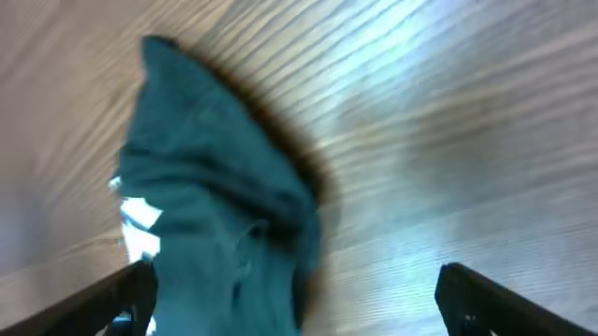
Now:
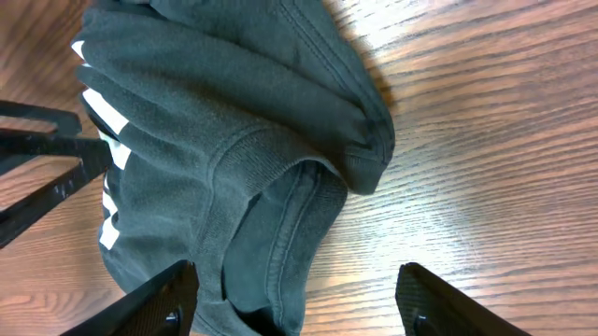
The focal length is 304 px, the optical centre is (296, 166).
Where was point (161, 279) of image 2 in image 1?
on the gripper
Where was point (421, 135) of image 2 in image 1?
[371, 217]
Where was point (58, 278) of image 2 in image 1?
out of view
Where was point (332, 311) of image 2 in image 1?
out of view
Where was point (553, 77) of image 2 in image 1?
[451, 176]
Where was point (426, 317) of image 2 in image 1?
on the gripper
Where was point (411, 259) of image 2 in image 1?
[382, 312]
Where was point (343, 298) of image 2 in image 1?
out of view
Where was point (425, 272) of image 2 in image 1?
on the gripper
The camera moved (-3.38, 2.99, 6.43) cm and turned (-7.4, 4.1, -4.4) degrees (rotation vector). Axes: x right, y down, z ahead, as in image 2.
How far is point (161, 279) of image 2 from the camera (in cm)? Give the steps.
Match in image 1: it moves with the camera, so can't triangulate
Depth by eye ≈ 7.7 cm
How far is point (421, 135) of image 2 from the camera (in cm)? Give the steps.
Match in image 1: (371, 217)
Lens distortion: small
Corrected for the turn = (371, 217) rotated by (7.4, -4.1, 4.4) degrees = (345, 181)
Parallax in x = 345 − 421 = -76 px
Pixels from centre = 345 − 296 = 49 px
Depth = (focal length × move right − pixels from centre × move ahead) / parallax = (304 × (-3.38) − 49 × 6.43) / (-76) = (-1027.52 − 315.07) / (-76) = -1342.59 / (-76) = 17.7 cm
